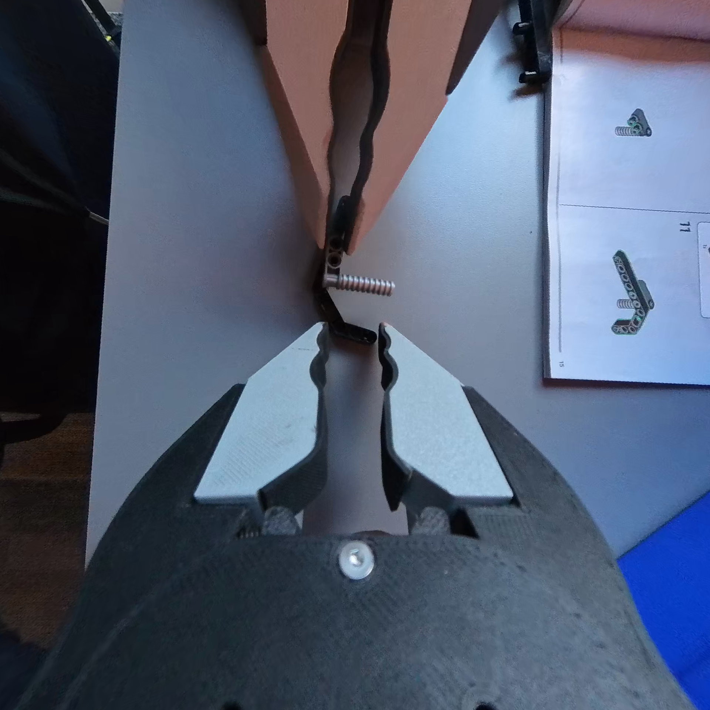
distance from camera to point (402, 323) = 0.161m
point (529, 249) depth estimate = 0.165m
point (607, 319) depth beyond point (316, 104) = 0.062m
